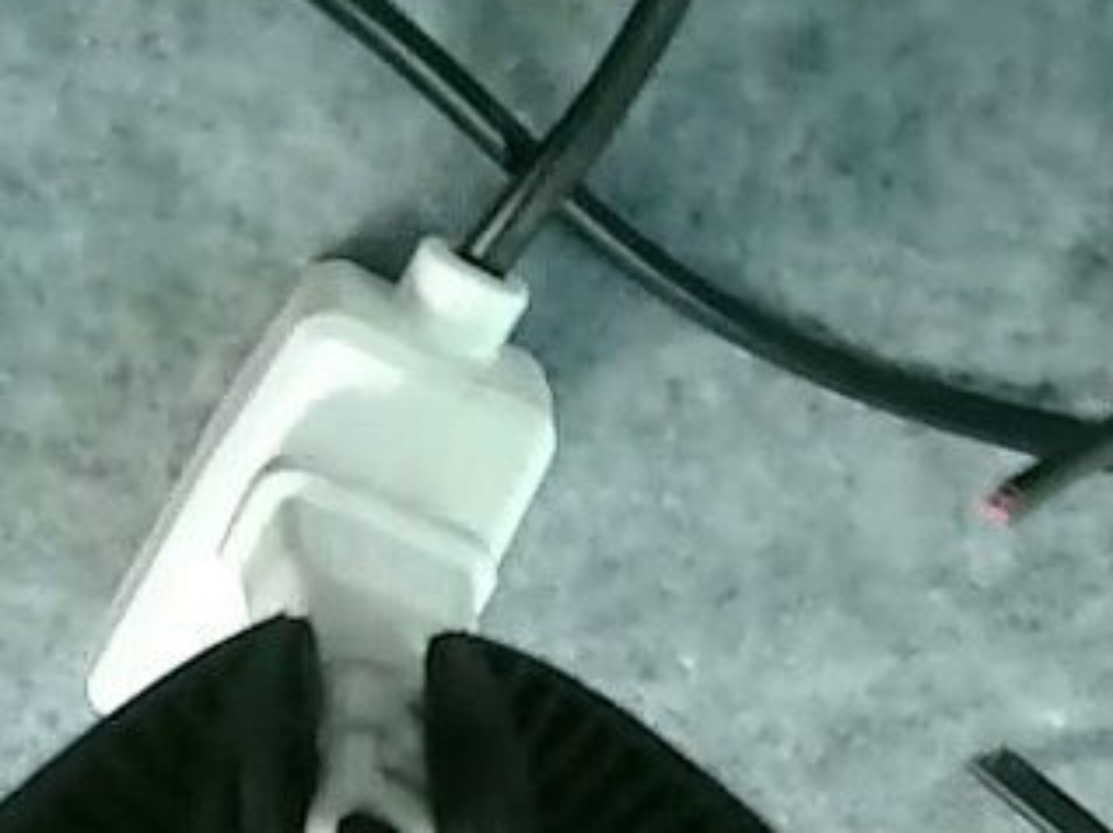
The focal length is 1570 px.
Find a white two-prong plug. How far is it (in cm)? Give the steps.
Location: (358, 484)
Edges: (180, 483), (494, 581)
Size in the image = √((494 − 180)² + (581 − 483)²) = 329 px
True size ≈ 3.0 cm
Depth = focal length × true size ÷ size in the image = 1570 × 3.0 ÷ 329 = 14.3 cm
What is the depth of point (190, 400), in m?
0.16
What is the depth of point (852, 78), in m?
0.15
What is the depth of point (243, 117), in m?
0.15
